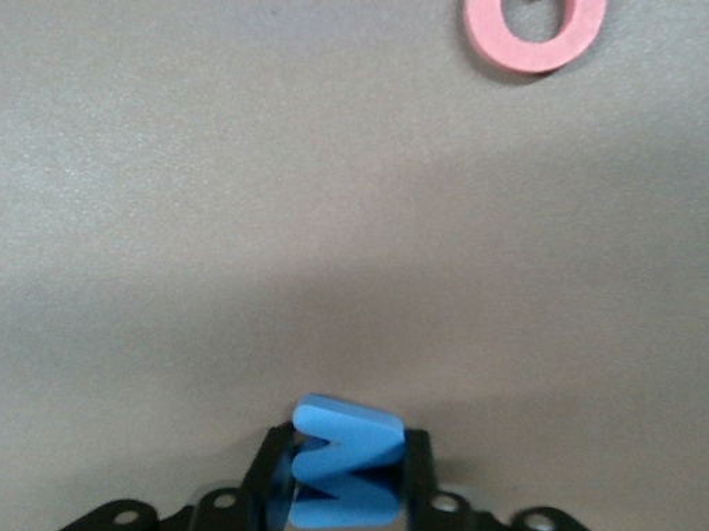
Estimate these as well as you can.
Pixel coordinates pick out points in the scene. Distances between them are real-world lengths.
point-to-point distance the spot at pixel 705,357–the spot at pixel 309,56 = 13.3 cm
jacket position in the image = No jacket visible
blue zigzag letter position in the image = 342,467
